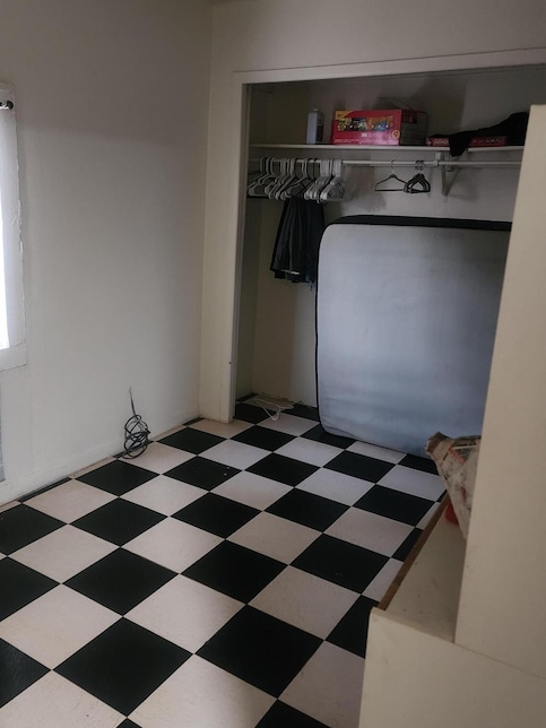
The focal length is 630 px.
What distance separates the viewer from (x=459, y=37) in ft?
9.55

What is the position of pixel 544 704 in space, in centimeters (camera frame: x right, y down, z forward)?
(47, 59, 113)

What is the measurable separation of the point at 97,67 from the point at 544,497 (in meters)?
2.84

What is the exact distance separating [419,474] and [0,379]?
7.44ft

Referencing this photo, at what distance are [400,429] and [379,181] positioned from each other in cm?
151

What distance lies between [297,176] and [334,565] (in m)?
2.41

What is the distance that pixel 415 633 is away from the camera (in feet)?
4.02

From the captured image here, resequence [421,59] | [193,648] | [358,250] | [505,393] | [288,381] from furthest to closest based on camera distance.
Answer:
[288,381], [358,250], [421,59], [193,648], [505,393]

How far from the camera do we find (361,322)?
3.71 metres

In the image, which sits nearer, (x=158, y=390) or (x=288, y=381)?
(x=158, y=390)

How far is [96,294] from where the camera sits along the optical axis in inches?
125

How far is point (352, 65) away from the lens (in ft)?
10.5

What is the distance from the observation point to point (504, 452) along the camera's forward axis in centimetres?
105

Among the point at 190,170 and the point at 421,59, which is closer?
the point at 421,59

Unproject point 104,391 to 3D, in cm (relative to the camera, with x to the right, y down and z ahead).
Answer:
(-92, 15, 337)

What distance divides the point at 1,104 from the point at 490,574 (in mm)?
2500

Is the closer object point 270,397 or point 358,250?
point 358,250

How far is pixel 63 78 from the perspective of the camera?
2.79m

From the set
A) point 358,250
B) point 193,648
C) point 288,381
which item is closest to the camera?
point 193,648

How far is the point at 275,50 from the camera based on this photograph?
342 cm

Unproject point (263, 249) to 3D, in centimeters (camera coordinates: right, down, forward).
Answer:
(-7, -82, 442)

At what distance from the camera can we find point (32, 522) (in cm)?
279

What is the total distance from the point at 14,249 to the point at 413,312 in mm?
2126
